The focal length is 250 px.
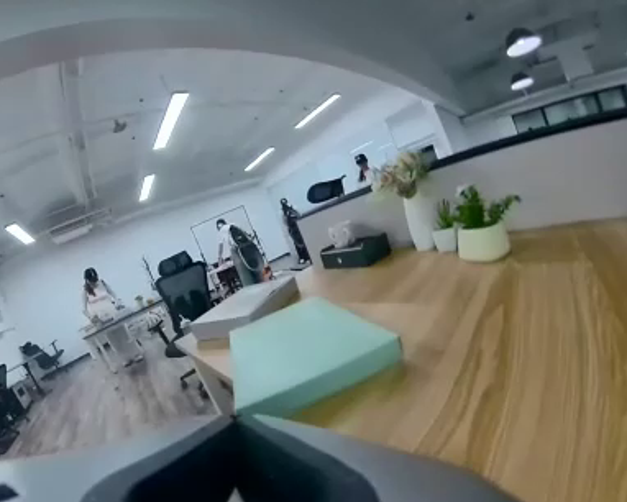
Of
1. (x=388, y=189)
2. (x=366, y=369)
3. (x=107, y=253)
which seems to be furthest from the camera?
(x=107, y=253)

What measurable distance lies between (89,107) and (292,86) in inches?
126.80

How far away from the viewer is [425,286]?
56.9 cm

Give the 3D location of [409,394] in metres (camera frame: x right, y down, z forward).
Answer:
(0.123, 0.163, 0.270)

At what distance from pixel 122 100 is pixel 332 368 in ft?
12.604

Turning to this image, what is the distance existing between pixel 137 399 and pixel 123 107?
3663mm

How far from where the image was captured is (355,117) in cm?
526.1

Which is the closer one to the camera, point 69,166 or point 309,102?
point 69,166

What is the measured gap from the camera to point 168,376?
2019 millimetres

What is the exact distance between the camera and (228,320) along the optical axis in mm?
597

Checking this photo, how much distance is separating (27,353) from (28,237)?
8.214 ft

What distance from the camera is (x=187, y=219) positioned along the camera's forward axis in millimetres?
5331

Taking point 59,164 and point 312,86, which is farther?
point 312,86

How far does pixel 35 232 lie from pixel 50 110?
10.986ft

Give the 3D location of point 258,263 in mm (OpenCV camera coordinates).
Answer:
(-752, 162, 3385)

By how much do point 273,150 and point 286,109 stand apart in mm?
1347

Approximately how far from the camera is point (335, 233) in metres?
1.022

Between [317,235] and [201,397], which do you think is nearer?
[317,235]

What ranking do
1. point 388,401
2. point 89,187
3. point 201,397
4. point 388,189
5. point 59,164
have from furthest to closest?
point 89,187 > point 59,164 > point 201,397 > point 388,189 > point 388,401

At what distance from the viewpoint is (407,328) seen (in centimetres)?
41.8

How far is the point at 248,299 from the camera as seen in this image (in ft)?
2.370

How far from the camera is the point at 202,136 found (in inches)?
165.62

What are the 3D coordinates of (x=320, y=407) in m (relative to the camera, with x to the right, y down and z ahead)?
(0.019, 0.197, 0.283)
